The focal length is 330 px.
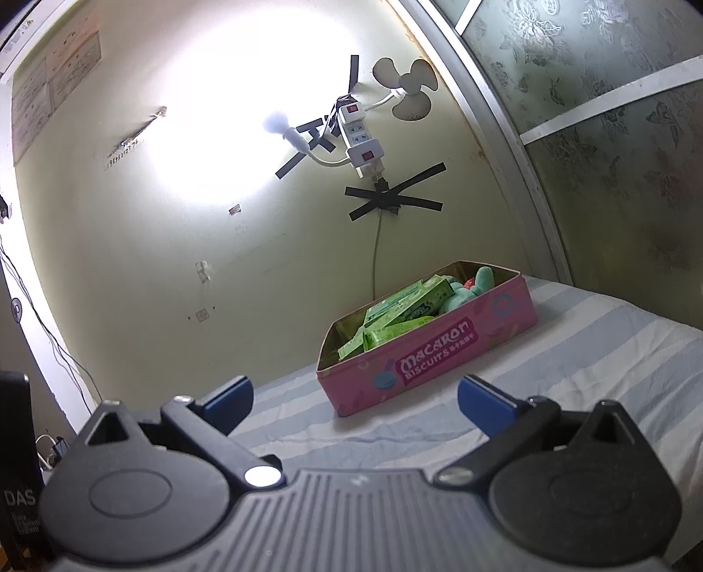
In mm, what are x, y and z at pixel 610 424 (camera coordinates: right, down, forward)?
(70, 33, 66)

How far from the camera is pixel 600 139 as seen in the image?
33.0 cm

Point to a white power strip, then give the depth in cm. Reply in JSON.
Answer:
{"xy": [360, 131], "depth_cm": 58.6}

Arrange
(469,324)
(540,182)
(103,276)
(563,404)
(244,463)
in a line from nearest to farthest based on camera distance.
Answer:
1. (244,463)
2. (563,404)
3. (469,324)
4. (540,182)
5. (103,276)

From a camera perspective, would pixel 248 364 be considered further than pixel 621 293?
Yes

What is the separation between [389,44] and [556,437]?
81.6 cm

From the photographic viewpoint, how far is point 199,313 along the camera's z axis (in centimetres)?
70.5

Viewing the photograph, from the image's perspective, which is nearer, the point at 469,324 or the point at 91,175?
the point at 469,324

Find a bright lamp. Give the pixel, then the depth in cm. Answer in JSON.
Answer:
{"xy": [278, 123], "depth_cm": 56.3}

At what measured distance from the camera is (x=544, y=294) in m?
0.44

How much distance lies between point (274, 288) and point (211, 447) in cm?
64.8

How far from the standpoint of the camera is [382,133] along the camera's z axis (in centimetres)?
62.5

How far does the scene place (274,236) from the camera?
2.195 feet

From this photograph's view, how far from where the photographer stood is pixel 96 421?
2.49 inches

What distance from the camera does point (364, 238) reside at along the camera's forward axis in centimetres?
67.0

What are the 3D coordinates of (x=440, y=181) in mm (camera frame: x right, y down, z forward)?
(173, -263, 645)

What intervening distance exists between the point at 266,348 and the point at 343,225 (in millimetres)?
324

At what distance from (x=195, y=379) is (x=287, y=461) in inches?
19.76

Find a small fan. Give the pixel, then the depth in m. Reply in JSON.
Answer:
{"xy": [406, 88], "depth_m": 0.459}

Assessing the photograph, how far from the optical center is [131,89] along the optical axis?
1.898 feet
